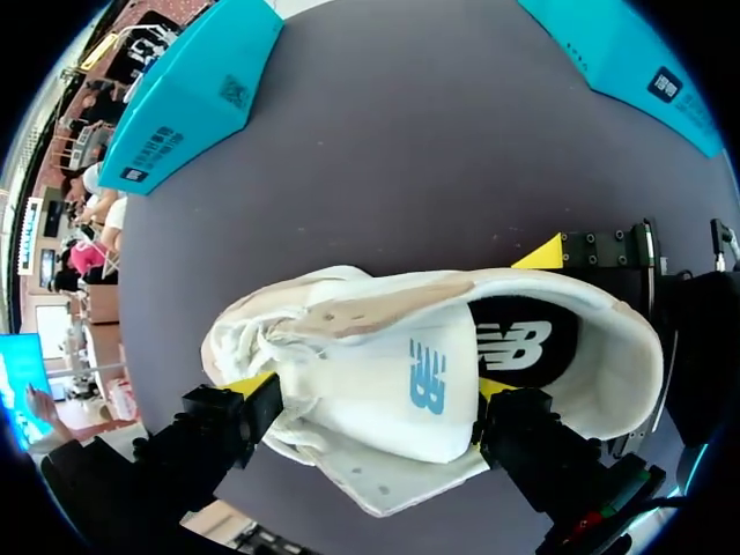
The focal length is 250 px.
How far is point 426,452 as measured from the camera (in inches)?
3.01

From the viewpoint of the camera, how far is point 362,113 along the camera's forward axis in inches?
7.28

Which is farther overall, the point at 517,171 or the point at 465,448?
the point at 517,171

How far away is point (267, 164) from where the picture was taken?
0.712 feet

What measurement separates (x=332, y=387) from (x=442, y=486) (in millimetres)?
64

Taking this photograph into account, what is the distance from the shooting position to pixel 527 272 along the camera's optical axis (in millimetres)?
76

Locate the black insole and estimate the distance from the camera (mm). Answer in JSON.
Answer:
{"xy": [520, 340], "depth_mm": 111}

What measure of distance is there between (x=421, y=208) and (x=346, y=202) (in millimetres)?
60

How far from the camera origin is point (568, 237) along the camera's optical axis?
3.94 inches

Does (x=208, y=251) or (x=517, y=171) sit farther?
(x=208, y=251)

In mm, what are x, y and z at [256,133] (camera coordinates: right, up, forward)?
(-132, 176, 226)

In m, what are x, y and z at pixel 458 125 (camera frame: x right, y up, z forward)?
(0.073, 0.128, 0.159)

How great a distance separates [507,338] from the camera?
114 millimetres

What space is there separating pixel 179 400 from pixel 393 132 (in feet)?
1.59

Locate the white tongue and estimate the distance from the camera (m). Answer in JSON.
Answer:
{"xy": [394, 387], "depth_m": 0.084}

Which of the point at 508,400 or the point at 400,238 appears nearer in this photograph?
the point at 508,400

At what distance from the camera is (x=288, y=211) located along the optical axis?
20.6cm

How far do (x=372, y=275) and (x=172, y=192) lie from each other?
0.37 metres

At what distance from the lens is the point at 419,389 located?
3.10 inches
